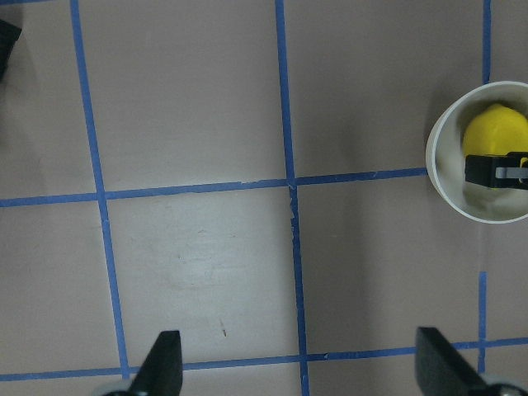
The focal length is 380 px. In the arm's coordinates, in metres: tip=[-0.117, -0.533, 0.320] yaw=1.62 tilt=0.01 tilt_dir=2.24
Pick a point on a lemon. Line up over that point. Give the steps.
Lemon: pixel (497, 132)
Where the gripper would land: (275, 217)
Gap right in the image ~ 0.244 m
Gap up in the image ~ 0.098 m
Image right, in the arm's axes = (cos(yaw), sin(yaw)) = (cos(1.62), sin(1.62)) = (-0.049, 0.999)
Image up, in the arm's axes = (-sin(yaw), cos(yaw)) = (-0.999, -0.049)
Move = gap right * image right + gap up * image up = 0.244 * (-0.049, 0.999) + 0.098 * (-0.999, -0.049) = (-0.110, 0.239) m
New position = tip + move = (-0.117, -0.533) + (-0.110, 0.239) = (-0.227, -0.294) m
Distance to move = sqrt((-0.110)**2 + 0.239**2) = 0.263 m
Already lined up (within 0.02 m)? 0.263 >= 0.02, so no
